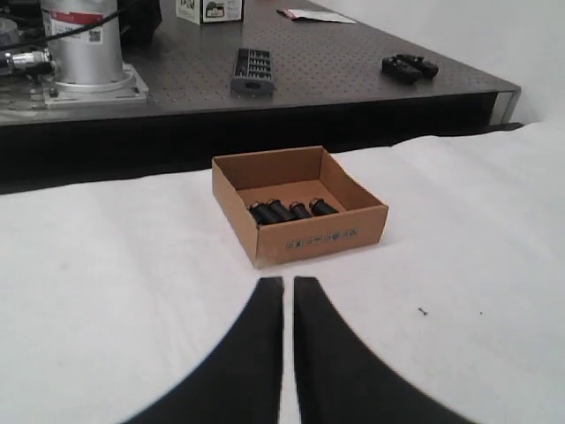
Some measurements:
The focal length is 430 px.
Operator: depth from camera for the cardboard box at (323, 239)
In inches, please. Tell me briefly.
Robot: About 17.6 inches from the camera.
Operator: What's the depth of the point at (304, 308) in this frame? In inches, please. Tell me briefly.
Robot: 3.8 inches.
Operator: Tell me the distance from the viewpoint to the point at (123, 261). In inches, please. Tell me briefly.
Robot: 16.6 inches.
Operator: Does the point at (258, 71) lie farther from the camera than the point at (39, 192)? Reply YES or NO.
Robot: YES
Operator: Which of the point at (259, 293) and the point at (300, 236) is at the greater distance from the camera? Tell me briefly.
Robot: The point at (300, 236), by depth.
Operator: Estimate depth: the point at (70, 233). In inches, please. Tell me briefly.
Robot: Somewhere near 17.6 inches.
